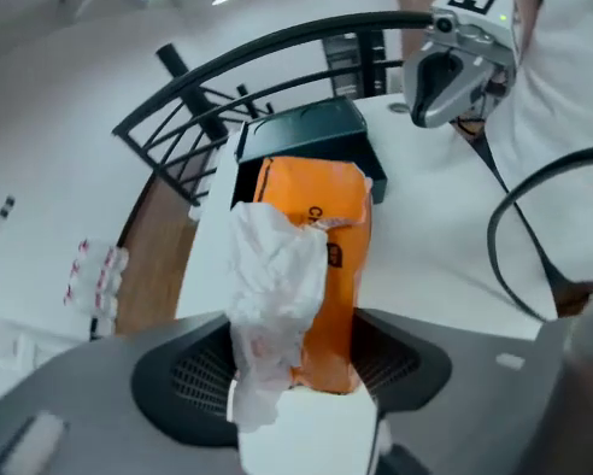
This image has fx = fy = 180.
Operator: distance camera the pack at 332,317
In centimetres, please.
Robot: It's 7.8 cm away.
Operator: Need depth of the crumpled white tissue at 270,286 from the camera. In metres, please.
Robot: I'd say 0.068 m.
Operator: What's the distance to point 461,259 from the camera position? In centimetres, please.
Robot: Roughly 20.9 cm.
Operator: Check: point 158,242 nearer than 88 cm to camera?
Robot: no
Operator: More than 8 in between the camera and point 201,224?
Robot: yes
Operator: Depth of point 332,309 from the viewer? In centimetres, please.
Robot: Around 7.8 cm.
